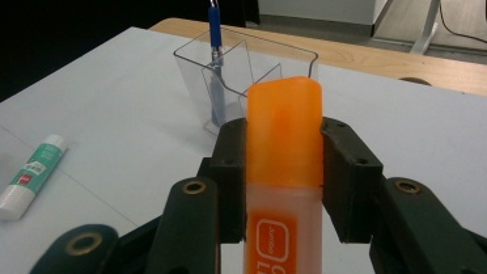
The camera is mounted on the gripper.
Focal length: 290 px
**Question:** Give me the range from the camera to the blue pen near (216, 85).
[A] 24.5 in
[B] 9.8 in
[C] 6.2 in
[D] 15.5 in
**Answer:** [B] 9.8 in

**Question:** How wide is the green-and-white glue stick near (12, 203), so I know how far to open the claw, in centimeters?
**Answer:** 2.5 cm.

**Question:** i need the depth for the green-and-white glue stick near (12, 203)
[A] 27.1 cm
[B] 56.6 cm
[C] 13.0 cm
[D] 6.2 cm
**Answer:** [A] 27.1 cm

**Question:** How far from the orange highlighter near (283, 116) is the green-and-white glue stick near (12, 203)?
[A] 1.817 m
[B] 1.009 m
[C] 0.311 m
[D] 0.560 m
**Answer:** [C] 0.311 m

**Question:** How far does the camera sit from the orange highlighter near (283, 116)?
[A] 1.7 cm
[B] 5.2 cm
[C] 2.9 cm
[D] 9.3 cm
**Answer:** [D] 9.3 cm

